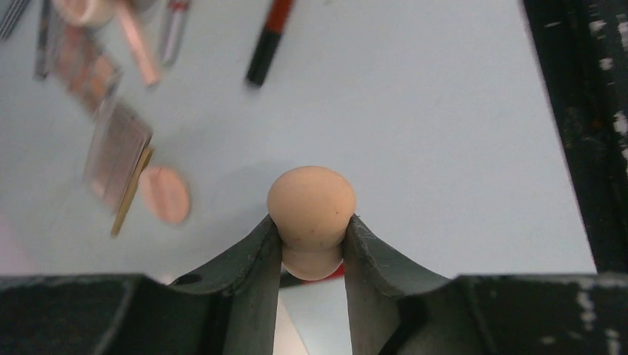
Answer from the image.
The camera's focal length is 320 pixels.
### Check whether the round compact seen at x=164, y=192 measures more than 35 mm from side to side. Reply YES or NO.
YES

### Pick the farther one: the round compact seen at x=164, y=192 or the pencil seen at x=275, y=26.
the round compact

